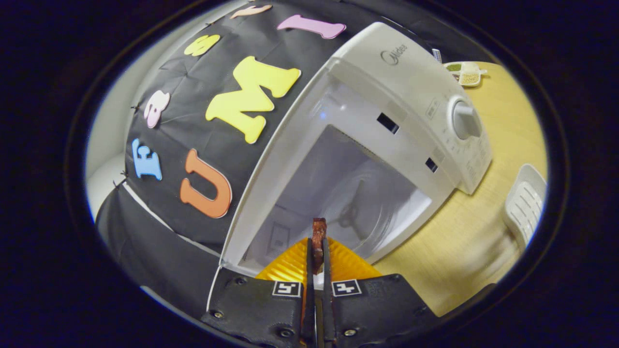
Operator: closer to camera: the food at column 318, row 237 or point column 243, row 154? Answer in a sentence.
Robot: The nearer to the camera, of the food at column 318, row 237 and point column 243, row 154, is the food at column 318, row 237.
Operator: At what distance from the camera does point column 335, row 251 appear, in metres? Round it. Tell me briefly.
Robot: Point column 335, row 251 sits 0.11 metres from the camera.
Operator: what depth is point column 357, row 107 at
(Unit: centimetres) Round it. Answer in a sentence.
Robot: From where the picture was taken, point column 357, row 107 is about 11 centimetres away.
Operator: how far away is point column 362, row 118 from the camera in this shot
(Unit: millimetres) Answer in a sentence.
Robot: The estimated depth of point column 362, row 118 from the camera is 113 millimetres.
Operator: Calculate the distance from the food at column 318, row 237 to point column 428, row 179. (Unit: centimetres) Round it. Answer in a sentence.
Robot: As the crow flies, the food at column 318, row 237 to point column 428, row 179 is 15 centimetres.
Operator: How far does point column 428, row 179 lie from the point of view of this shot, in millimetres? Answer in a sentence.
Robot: The estimated depth of point column 428, row 179 from the camera is 148 millimetres.
